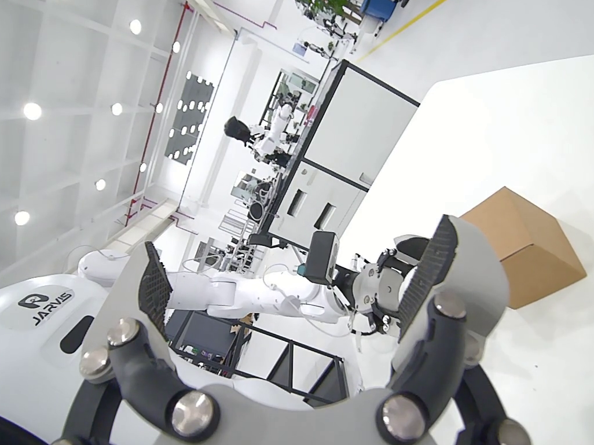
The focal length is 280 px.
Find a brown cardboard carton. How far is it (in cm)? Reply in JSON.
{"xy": [540, 263], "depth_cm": 24.8}
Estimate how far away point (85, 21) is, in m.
3.275
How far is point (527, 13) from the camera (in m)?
1.494
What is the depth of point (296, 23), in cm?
541.7
